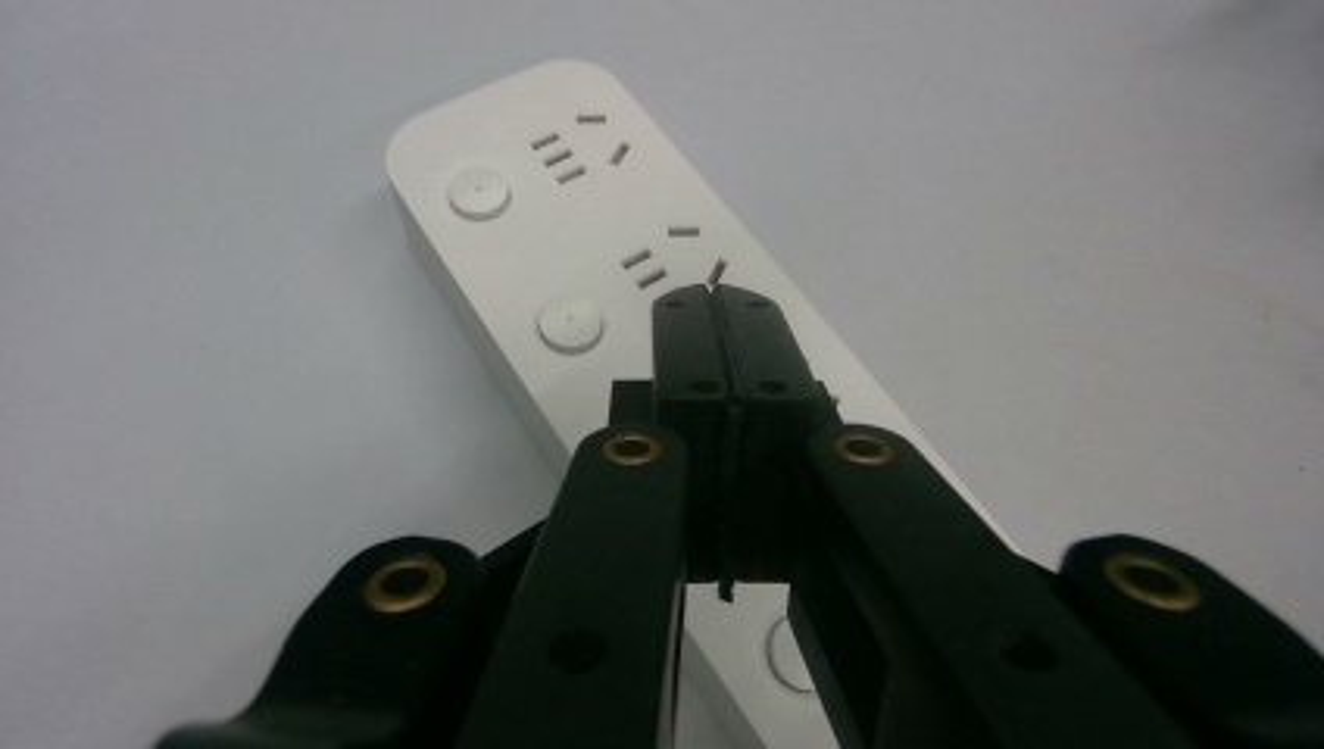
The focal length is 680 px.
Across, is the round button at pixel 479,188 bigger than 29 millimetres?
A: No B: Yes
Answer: A
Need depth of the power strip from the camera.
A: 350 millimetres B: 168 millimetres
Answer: B
